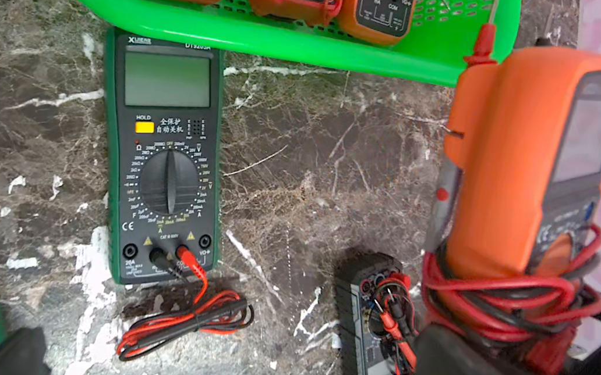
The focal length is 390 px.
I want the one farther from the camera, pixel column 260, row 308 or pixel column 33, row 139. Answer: pixel column 260, row 308
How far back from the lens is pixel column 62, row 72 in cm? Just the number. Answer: 24.1
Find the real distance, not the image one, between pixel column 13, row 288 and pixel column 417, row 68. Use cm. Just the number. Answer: 31.6
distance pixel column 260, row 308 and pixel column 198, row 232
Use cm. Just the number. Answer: 10.4
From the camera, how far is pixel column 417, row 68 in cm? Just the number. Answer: 29.5
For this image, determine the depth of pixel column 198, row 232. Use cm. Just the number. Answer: 29.0
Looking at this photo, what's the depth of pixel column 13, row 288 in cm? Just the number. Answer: 24.5
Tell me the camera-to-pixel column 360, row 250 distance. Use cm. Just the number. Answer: 41.9
